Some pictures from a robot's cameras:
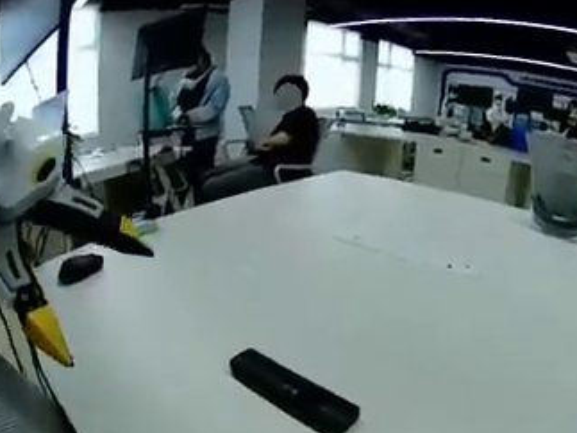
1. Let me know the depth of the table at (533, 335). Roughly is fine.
16 in.
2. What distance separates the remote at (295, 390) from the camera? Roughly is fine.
13 in.
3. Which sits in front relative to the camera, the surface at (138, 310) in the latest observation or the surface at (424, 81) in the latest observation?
The surface at (138, 310) in the latest observation.
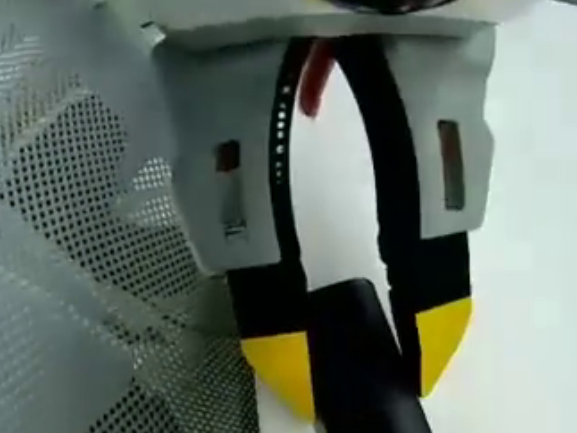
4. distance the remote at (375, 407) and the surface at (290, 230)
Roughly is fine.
3 in.
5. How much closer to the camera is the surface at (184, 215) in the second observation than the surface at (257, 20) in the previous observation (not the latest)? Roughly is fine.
161 in.
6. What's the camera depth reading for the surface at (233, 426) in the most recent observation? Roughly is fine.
6 in.
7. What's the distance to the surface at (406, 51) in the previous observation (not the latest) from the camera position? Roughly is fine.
229 in.
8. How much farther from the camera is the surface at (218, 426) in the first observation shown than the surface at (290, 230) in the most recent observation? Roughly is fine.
8 in.
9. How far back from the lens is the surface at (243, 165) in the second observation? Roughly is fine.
4 in.
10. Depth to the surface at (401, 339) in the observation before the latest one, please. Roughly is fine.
17 in.
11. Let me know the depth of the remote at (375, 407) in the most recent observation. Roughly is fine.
5 in.
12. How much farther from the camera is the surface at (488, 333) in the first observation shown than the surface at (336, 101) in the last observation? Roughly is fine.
5 in.
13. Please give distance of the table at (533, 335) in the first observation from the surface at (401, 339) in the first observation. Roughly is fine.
7 in.
